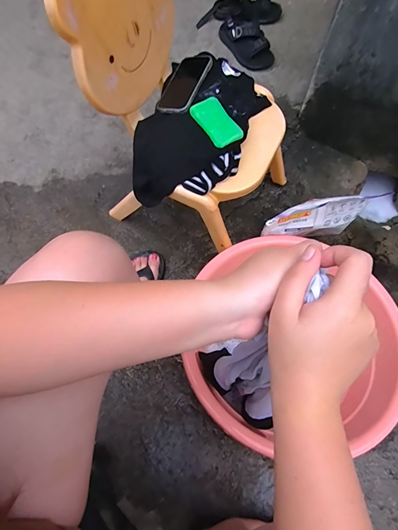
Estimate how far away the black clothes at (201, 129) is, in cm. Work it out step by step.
Opposite edges: (231, 65), (145, 207)
Physical span ≈ 34.3 cm
Span in the image = √((231 - 145)² + (207 - 65)²) = 166 px
Focal length ≈ 310 px
Distance from the camera = focal length · physical span / span in the image = 310 · 34.3 / 166 = 64.1 cm
